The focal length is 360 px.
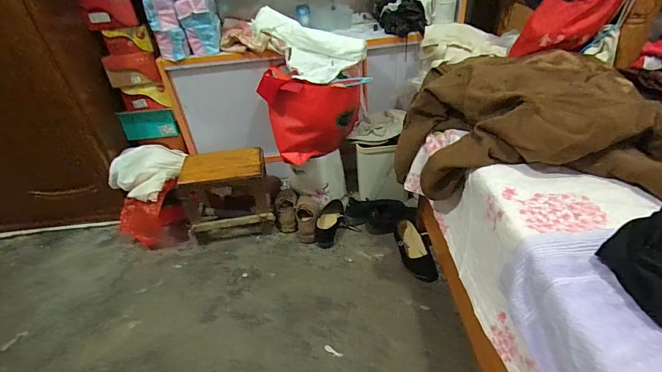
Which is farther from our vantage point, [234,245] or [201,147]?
[201,147]

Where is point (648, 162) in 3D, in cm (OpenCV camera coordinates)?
(59.8, -4.5, 67.7)

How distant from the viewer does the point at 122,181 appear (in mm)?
1304

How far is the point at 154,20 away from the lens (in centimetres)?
117.8

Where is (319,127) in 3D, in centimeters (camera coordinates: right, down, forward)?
(-3.9, -20.3, 124.1)

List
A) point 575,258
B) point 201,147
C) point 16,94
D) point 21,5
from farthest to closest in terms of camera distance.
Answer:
point 201,147, point 16,94, point 21,5, point 575,258

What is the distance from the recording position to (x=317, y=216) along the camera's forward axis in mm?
1387

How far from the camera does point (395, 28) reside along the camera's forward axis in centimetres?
134.2

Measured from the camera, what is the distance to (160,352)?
107.4 cm

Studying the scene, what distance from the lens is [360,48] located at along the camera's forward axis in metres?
1.240

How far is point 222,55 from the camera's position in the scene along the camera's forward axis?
1.297 meters

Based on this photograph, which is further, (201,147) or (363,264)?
(201,147)

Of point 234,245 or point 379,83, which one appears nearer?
point 234,245

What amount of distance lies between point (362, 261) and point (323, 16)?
959mm

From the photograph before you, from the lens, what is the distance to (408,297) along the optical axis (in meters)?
1.137

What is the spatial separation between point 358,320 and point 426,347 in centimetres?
20.8

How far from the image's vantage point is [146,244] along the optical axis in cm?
133.8

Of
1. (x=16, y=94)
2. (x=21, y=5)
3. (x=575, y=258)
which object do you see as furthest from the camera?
(x=16, y=94)

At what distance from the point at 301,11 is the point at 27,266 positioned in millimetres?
1386

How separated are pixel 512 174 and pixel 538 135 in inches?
3.91

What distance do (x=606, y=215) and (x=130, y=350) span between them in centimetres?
126.6

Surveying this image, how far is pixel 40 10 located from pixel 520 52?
143.0 centimetres

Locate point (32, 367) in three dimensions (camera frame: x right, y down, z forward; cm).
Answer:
(-85.5, 51.9, 102.7)
